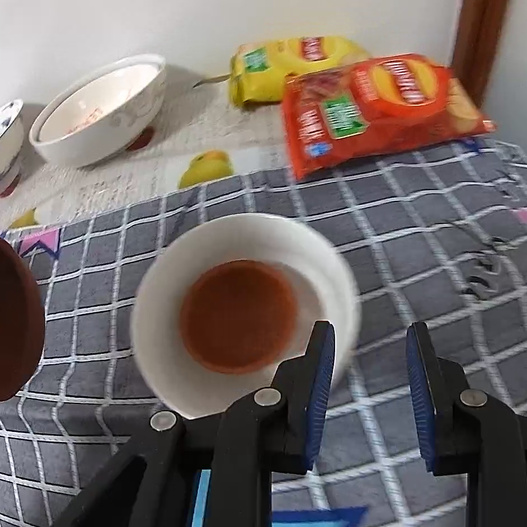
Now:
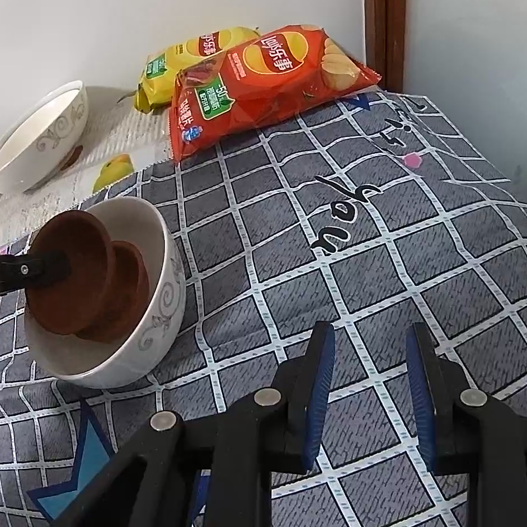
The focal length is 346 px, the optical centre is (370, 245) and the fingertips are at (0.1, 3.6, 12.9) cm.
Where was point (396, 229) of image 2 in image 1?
out of view
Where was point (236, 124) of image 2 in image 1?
[364, 148]
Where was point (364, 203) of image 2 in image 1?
[501, 257]
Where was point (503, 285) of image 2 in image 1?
out of view
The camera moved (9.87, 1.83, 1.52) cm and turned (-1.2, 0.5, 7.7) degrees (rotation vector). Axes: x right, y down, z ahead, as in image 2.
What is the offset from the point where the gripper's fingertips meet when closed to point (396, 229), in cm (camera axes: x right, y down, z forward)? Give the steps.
Same point in image 1: out of view, so can't triangulate
Estimated depth ~ 21.8 cm
Right of the camera = (x - centre x) * depth / focal length = (396 - 370) * 21.8 / 346 = 1.6 cm
Down from the camera = (y - centre y) * depth / focal length = (229 - 245) * 21.8 / 346 = -1.0 cm
From the fingertips = (right, down, depth) - fingertips = (1.6, -1.0, 21.8) - (0.1, 3.6, 12.9) = (1.5, -4.6, 8.9) cm
Is that point where the fingertips would close? no
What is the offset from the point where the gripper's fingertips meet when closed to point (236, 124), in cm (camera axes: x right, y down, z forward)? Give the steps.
Same point in image 1: (364, 148)
Lens distortion: too large to triangulate
Estimated depth ~ 27.3 cm
Right of the camera ~ -11.7 cm
Down from the camera ~ -10.6 cm
From the fingertips = (right, down, depth) - fingertips = (-11.7, -10.6, 27.3) - (0.1, 3.6, 12.9) = (-11.8, -14.2, 14.4) cm
Is that point where the fingertips would close? no
